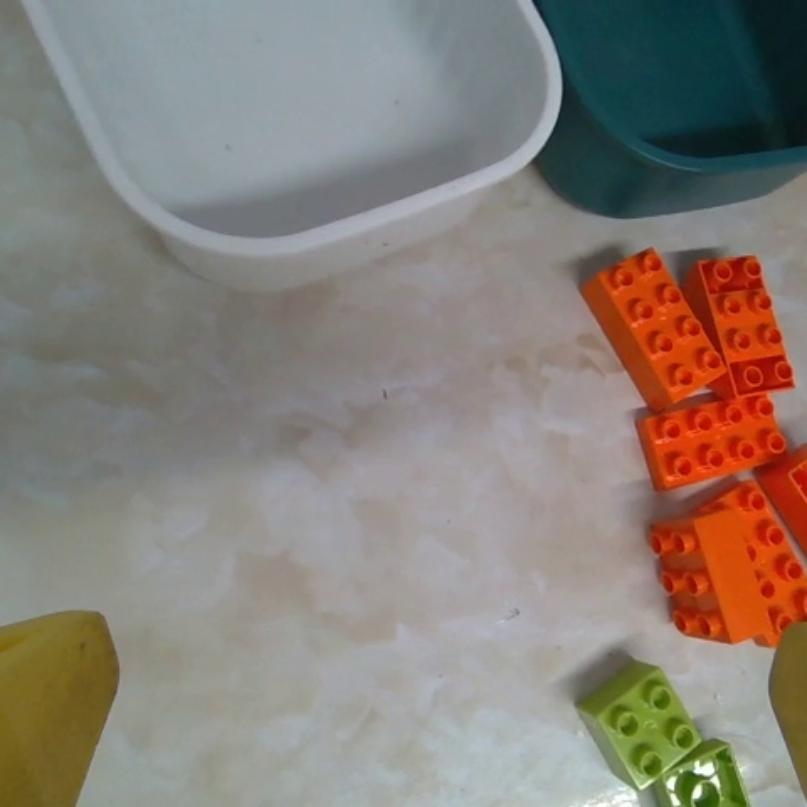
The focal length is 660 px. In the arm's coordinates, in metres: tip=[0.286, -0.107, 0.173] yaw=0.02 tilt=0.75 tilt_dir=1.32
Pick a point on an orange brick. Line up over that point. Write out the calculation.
Orange brick: at (654, 332)
Going straight down, the gripper lands at: (336, 610)
Gap right in the image ≈ 0.125 m
Gap up in the image ≈ 0.114 m
Image right, in the arm's axes = (cos(yaw), sin(yaw)) = (cos(0.02), sin(0.02)) = (1.000, 0.020)
Image up, in the arm's axes = (-sin(yaw), cos(yaw)) = (-0.020, 1.000)
Move = gap right × image right + gap up × image up = 0.125 × (1.000, 0.020) + 0.114 × (-0.020, 1.000) = (0.123, 0.117) m
New position = tip + move = (0.286, -0.107) + (0.123, 0.117) = (0.409, 0.010) m
Distance to move = √(0.123² + 0.117²) = 0.170 m
Lined up before moving (within 0.02 m)? 0.170 ≥ 0.02, so no
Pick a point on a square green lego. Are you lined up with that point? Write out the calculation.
Square green lego: at (636, 715)
Going straight down, the gripper lands at: (336, 610)
Gap right in the image ≈ 0.107 m
Gap up in the image ≈ -0.036 m
Image right, in the arm's axes = (cos(yaw), sin(yaw)) = (cos(0.02), sin(0.02)) = (1.000, 0.020)
Image up, in the arm's axes = (-sin(yaw), cos(yaw)) = (-0.020, 1.000)
Move = gap right × image right + gap up × image up = 0.107 × (1.000, 0.020) + (-0.036) × (-0.020, 1.000) = (0.108, -0.034) m
New position = tip + move = (0.286, -0.107) + (0.108, -0.034) = (0.394, -0.141) m
Distance to move = √(0.108² + (-0.034)²) = 0.113 m
Lined up (within 0.02 m)? 0.113 ≥ 0.02, so no
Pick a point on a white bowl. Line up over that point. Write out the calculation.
White bowl: at (295, 142)
Going straight down, the gripper lands at: (336, 610)
Gap right in the image ≈ -0.028 m
Gap up in the image ≈ 0.191 m
Image right, in the arm's axes = (cos(yaw), sin(yaw)) = (cos(0.02), sin(0.02)) = (1.000, 0.020)
Image up, in the arm's axes = (-sin(yaw), cos(yaw)) = (-0.020, 1.000)
Move = gap right × image right + gap up × image up = -0.028 × (1.000, 0.020) + 0.191 × (-0.020, 1.000) = (-0.032, 0.190) m
New position = tip + move = (0.286, -0.107) + (-0.032, 0.190) = (0.254, 0.083) m
Distance to move = √((-0.032)² + 0.190²) = 0.193 m
Lined up before moving (within 0.02 m)? 0.193 ≥ 0.02, so no
